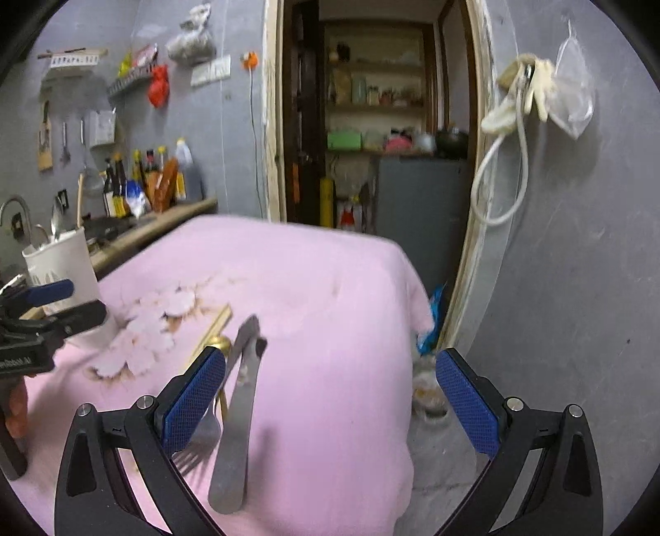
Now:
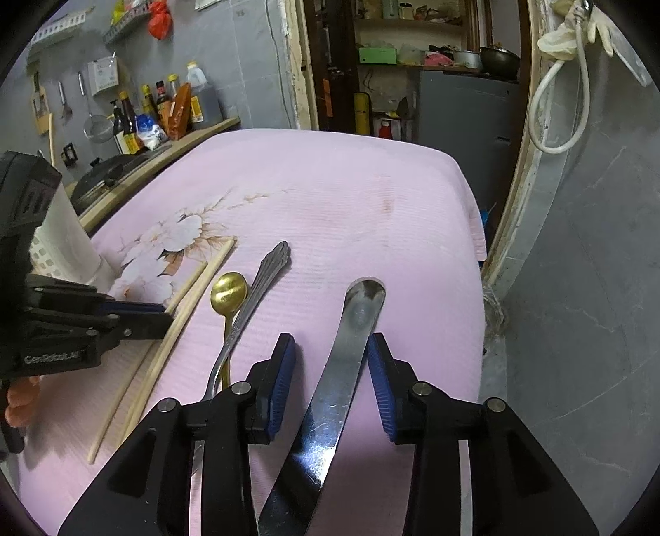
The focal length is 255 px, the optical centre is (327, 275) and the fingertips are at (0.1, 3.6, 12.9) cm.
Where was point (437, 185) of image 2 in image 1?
[377, 272]
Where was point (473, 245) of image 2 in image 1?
[408, 322]
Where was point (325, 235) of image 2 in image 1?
[288, 312]
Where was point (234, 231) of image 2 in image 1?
[221, 304]
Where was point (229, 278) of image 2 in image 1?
[221, 337]
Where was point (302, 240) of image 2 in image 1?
[272, 315]
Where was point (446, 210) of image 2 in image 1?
[379, 291]
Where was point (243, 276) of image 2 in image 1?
[229, 338]
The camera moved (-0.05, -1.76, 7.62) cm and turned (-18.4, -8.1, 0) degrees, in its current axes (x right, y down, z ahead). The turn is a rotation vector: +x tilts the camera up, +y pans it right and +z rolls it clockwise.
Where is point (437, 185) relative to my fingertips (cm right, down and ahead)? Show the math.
Same point in image 1: (377, 272)
Lens distortion: too large to triangulate
Depth by eye ≈ 23.3 cm
Right of the camera ≈ 11.4 cm
Down from the camera ≈ -9.3 cm
Offset = (right, down, depth) - fingertips = (11.4, -9.3, 23.3) - (0.1, 3.6, 12.9) = (11.3, -12.9, 10.4) cm
Would closing now pinch that exact spot? no
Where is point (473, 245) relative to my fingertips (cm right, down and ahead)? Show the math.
Same point in image 1: (408, 322)
Lens distortion: too large to triangulate
Depth by eye ≈ 18.9 cm
Right of the camera ≈ 12.4 cm
Down from the camera ≈ -2.5 cm
Offset = (right, down, depth) - fingertips = (12.4, -2.5, 18.9) - (0.1, 3.6, 12.9) = (12.3, -6.1, 6.0) cm
Would closing now pinch that exact spot? no
